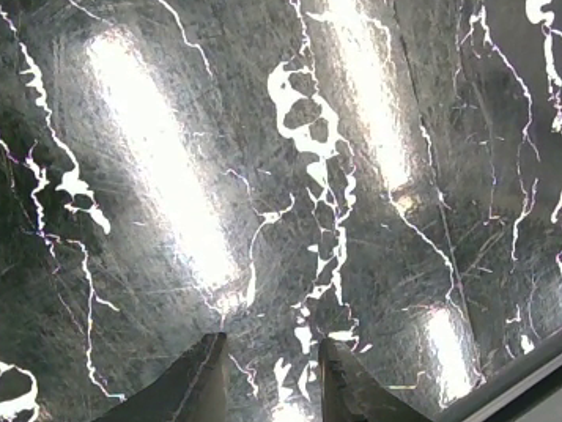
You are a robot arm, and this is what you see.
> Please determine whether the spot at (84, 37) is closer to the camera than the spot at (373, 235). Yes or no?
Yes.
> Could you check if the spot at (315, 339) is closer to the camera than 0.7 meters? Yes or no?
Yes.
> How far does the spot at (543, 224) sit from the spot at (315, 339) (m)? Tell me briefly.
Just about 0.140 meters.
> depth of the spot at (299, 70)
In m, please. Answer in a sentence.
I'd say 0.246 meters.
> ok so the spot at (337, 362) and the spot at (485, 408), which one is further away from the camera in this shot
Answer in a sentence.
It would be the spot at (485, 408).
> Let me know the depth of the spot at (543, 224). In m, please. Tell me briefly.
Looks like 0.322 meters.
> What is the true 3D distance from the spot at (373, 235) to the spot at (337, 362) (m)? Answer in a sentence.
The distance is about 0.163 meters.
